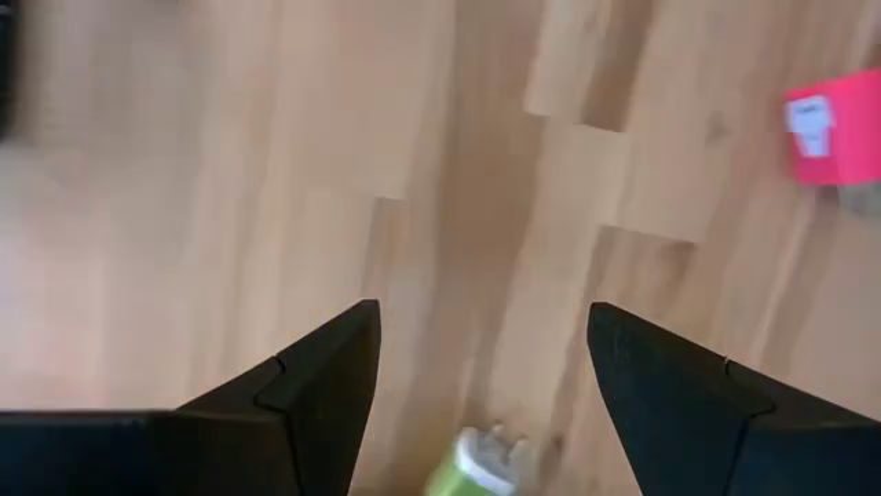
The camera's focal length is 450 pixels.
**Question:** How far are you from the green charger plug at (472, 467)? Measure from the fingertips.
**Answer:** 110 millimeters

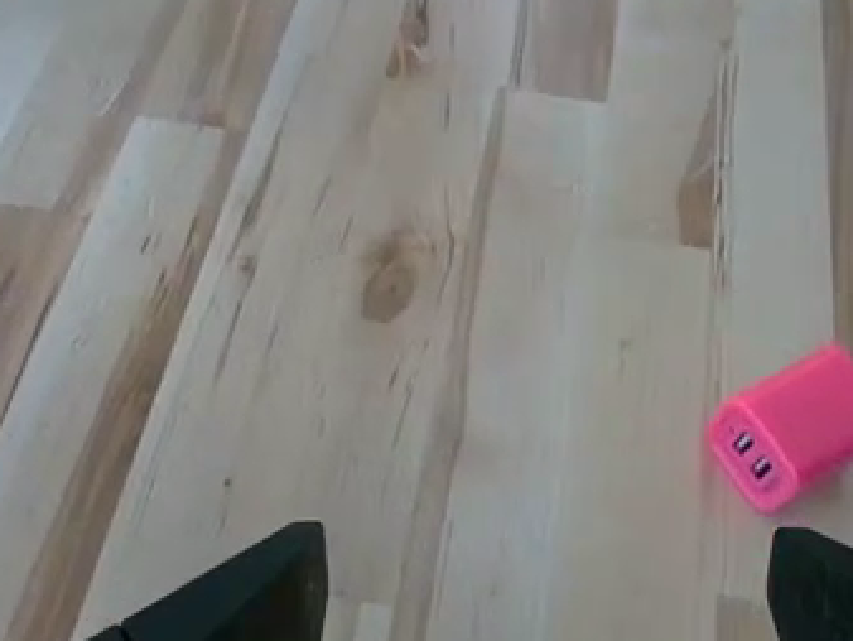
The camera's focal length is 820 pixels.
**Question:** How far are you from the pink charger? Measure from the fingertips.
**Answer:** 149 millimeters

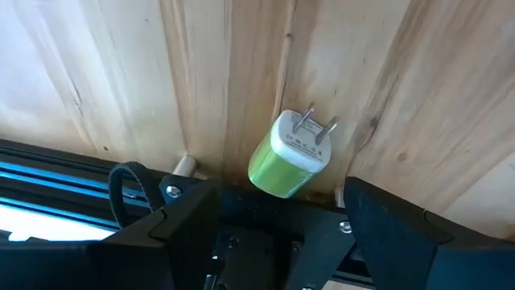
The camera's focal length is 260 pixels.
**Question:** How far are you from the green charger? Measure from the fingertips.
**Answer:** 17 millimeters

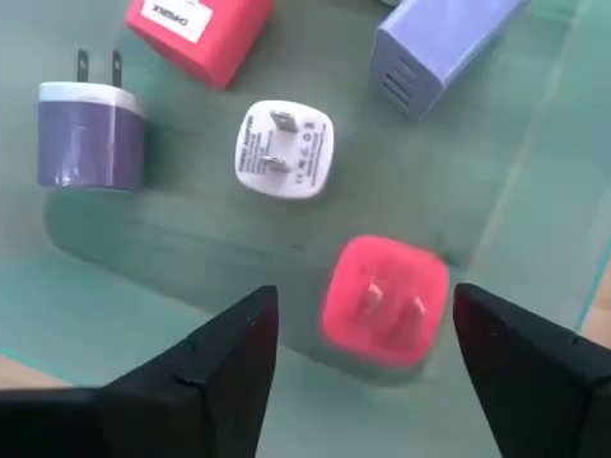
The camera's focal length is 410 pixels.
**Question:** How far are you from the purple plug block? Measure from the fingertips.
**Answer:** 106 millimeters

